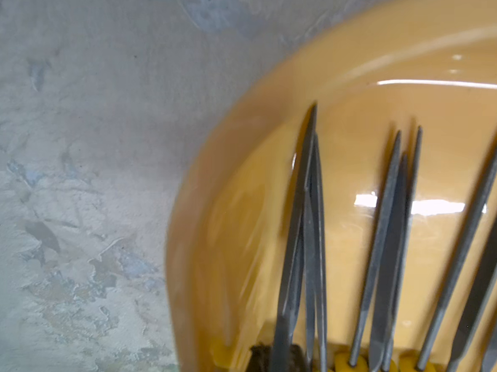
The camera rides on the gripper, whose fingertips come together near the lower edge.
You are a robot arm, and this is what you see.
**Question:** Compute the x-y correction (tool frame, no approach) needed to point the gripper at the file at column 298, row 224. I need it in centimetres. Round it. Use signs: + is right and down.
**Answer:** (+1, -3)

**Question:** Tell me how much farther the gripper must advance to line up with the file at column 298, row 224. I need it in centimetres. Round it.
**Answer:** 3

